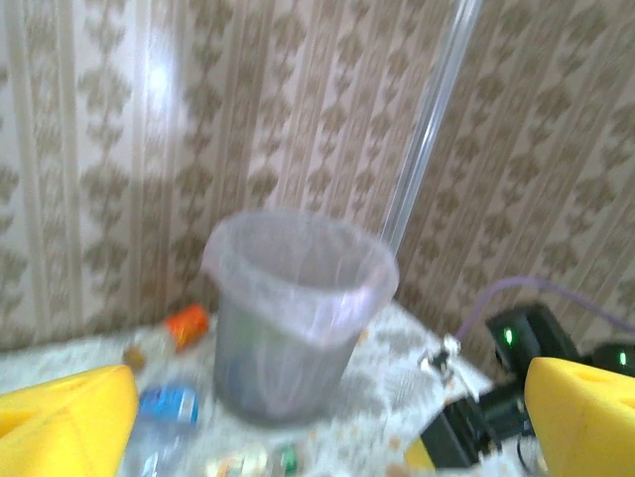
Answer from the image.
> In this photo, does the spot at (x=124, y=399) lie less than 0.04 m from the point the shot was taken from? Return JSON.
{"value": false}
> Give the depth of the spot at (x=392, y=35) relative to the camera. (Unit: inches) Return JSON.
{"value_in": 31.2}
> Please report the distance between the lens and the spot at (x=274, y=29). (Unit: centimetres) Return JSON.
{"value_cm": 64.3}
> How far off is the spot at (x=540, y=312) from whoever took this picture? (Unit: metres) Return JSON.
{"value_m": 0.420}
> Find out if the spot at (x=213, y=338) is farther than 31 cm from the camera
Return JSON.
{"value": true}
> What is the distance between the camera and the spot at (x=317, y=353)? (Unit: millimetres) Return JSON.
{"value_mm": 531}
